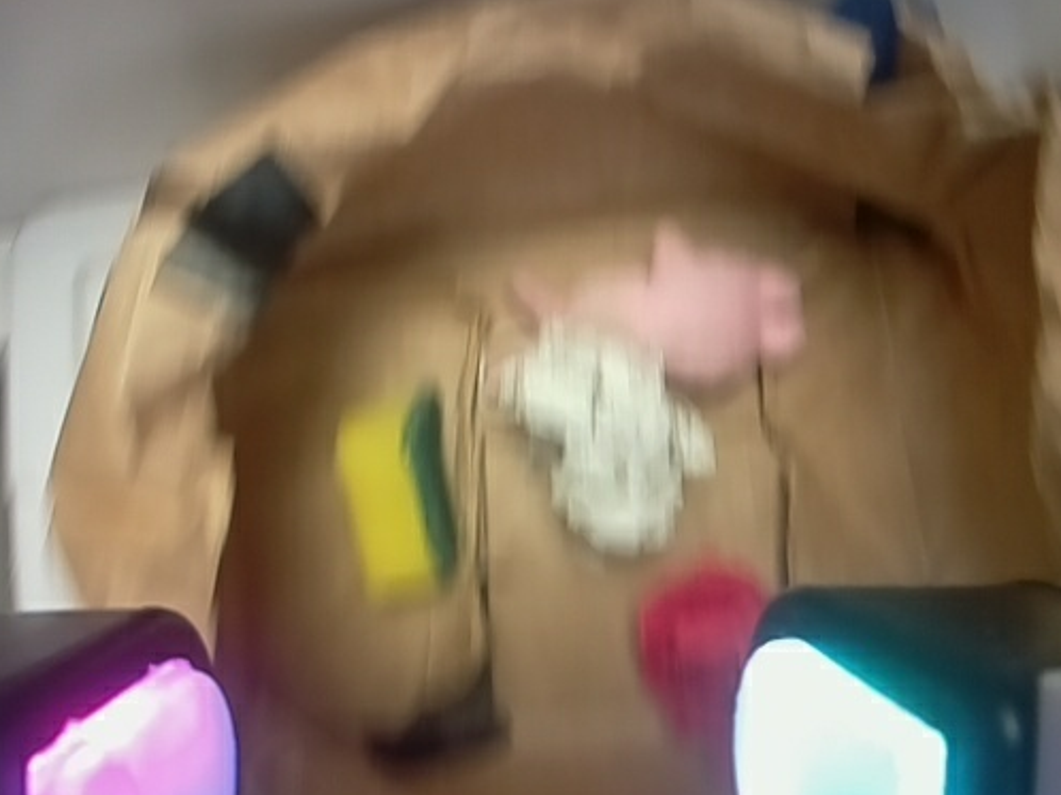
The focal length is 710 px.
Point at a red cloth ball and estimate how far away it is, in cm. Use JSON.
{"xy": [699, 625], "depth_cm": 20.7}
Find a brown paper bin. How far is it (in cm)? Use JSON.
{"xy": [135, 461], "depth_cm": 14.7}
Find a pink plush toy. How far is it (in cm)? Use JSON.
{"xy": [695, 305], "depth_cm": 21.4}
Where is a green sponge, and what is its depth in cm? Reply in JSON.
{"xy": [397, 495], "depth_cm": 20.8}
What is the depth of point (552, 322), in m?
0.228
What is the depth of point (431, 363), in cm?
24.6
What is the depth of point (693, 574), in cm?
21.8
